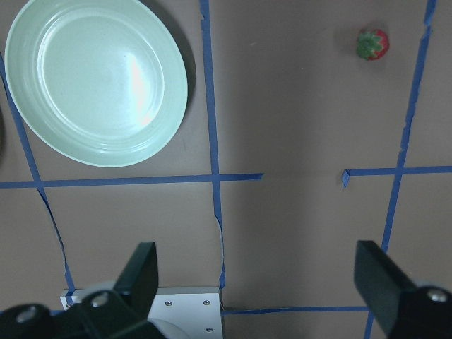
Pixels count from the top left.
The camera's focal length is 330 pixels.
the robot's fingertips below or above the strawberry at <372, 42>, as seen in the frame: below
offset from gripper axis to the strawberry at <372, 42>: right 13 cm / up 13 cm
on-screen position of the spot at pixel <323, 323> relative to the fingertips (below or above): below
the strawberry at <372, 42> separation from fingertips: 28 cm
